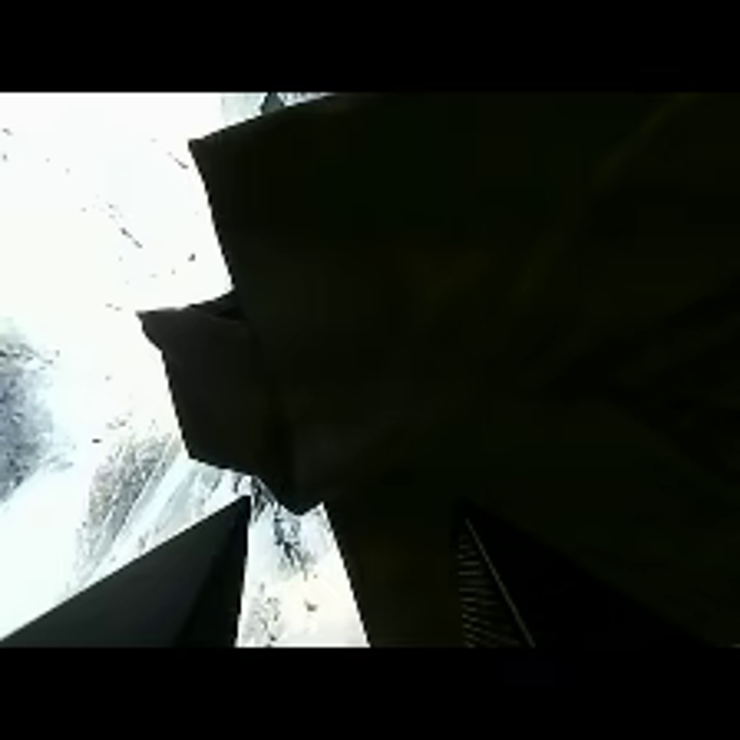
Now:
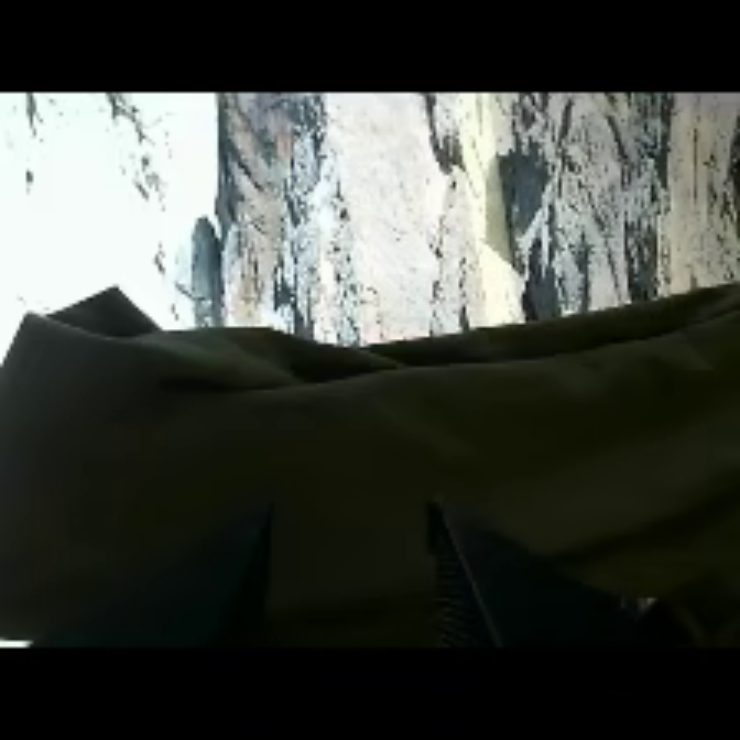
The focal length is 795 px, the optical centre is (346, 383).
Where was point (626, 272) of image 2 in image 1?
out of view
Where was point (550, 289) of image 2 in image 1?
out of view
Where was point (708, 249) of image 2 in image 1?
out of view
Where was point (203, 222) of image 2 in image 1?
out of view
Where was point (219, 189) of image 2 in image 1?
out of view
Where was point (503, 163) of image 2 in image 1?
out of view
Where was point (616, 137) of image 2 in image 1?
out of view
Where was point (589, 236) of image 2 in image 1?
out of view
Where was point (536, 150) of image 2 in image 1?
out of view
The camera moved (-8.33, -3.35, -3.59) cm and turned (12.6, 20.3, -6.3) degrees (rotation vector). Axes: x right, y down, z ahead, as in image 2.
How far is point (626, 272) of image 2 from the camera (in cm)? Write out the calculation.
In image 1: out of view, so can't triangulate
Estimated depth ≈ 55.0 cm
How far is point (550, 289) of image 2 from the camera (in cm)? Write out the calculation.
In image 1: out of view, so can't triangulate
Estimated depth ≈ 51.2 cm
